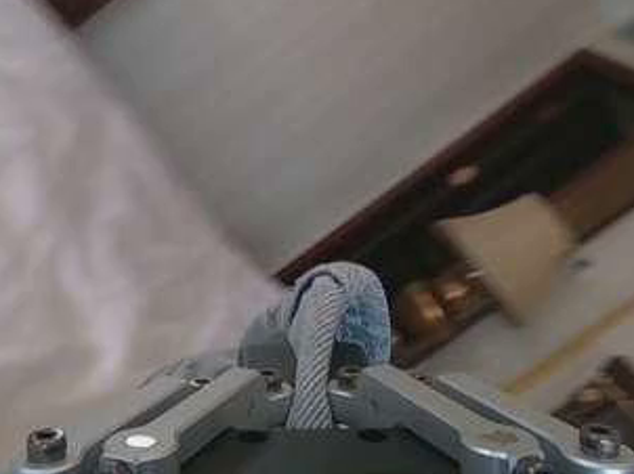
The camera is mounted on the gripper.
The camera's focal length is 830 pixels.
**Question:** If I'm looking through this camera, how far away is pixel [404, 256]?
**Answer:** about 4.04 m

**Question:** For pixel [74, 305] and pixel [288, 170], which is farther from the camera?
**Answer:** pixel [288, 170]

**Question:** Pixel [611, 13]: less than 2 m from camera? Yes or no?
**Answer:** no

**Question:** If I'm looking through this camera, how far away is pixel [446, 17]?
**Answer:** about 3.74 m

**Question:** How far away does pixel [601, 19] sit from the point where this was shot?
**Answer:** about 3.91 m

